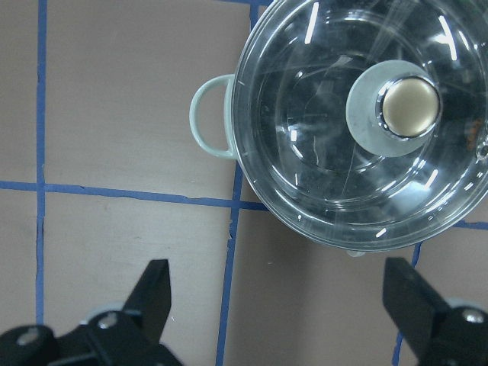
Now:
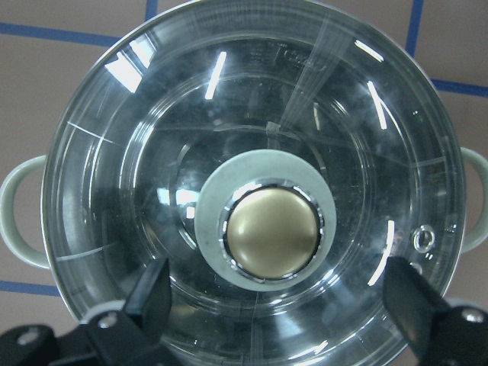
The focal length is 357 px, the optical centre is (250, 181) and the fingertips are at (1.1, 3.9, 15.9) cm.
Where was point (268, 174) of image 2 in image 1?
[400, 74]
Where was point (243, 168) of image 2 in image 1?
[380, 72]
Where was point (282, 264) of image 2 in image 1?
[418, 126]
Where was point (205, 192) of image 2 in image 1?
[354, 91]
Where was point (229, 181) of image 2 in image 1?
[372, 81]
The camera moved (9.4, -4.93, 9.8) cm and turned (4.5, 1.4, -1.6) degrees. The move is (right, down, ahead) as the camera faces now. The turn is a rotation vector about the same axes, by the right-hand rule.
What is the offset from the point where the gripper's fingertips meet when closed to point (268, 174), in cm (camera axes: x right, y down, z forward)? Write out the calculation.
Match in image 1: (400, 74)
Lens distortion: small
Without the rotation = (400, 74) rotated by (-4.5, -1.4, 1.6) degrees = (389, 109)
Shift in x = 389 - 268 = 121 px
Pixels from centre = 389 - 250 = 139 px
Depth = (focal length * move right - pixels from centre * move ahead) / shift = (357 * 9.4 - 139 * 9.8) / 121 = (3355.8 - 1362.2) / 121 = 1993.6 / 121 = 16.5 cm
Right of the camera = (x - centre x) * depth / focal length = (268 - 250) * 16.5 / 357 = 0.8 cm
Down from the camera = (y - centre y) * depth / focal length = (174 - 181) * 16.5 / 357 = -0.3 cm
From the fingertips = (right, down, depth) - fingertips = (0.8, -0.3, 16.5) - (1.1, 3.9, 15.9) = (-0.3, -4.2, 0.6) cm
Between the fingers? no
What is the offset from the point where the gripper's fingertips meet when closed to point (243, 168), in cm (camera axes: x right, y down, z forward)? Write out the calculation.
Match in image 1: (380, 72)
Lens distortion: small
Without the rotation = (380, 72) rotated by (-4.5, -1.4, 1.6) degrees = (370, 106)
Shift in x = 370 - 243 = 127 px
Pixels from centre = 370 - 250 = 120 px
Depth = (focal length * move right - pixels from centre * move ahead) / shift = (357 * 9.4 - 120 * 9.8) / 127 = (3355.8 - 1176) / 127 = 2179.8 / 127 = 17.2 cm
Right of the camera = (x - centre x) * depth / focal length = (243 - 250) * 17.2 / 357 = -0.3 cm
Down from the camera = (y - centre y) * depth / focal length = (168 - 181) * 17.2 / 357 = -0.6 cm
From the fingertips = (right, down, depth) - fingertips = (-0.3, -0.6, 17.2) - (1.1, 3.9, 15.9) = (-1.4, -4.5, 1.3) cm
Between the fingers? no
